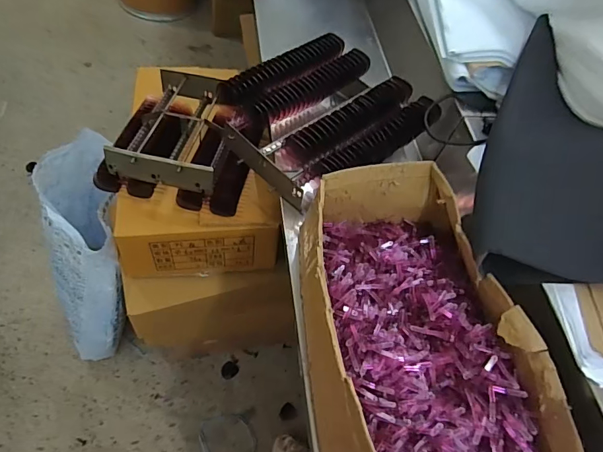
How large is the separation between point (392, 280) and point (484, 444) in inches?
9.07

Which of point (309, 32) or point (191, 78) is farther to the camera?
point (309, 32)

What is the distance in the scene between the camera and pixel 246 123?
0.78m

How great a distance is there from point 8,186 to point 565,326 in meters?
1.74

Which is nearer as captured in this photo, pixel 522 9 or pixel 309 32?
pixel 522 9

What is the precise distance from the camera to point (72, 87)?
5.969 ft

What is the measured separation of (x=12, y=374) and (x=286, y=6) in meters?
1.31

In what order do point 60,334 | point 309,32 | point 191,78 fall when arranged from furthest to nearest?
point 60,334 → point 309,32 → point 191,78

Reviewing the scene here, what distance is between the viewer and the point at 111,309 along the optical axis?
1012 mm

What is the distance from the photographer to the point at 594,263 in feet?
1.85

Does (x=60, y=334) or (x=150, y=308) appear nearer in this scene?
(x=150, y=308)

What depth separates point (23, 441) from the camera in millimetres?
1089

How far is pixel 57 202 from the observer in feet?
3.55

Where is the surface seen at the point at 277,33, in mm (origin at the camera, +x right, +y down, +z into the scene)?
(-65, -465, 1062)

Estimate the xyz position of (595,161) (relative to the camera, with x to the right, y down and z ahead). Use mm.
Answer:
(395, -84, 625)

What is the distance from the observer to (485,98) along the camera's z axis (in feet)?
2.54

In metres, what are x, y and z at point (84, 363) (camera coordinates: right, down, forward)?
(-0.674, 0.428, 1.230)

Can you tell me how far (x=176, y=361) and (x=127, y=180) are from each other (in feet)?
2.34

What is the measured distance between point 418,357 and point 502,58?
0.53 m

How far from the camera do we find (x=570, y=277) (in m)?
0.57

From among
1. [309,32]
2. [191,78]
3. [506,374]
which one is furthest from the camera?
[309,32]

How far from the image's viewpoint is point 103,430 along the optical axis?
114.6 cm

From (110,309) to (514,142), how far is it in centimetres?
92.2
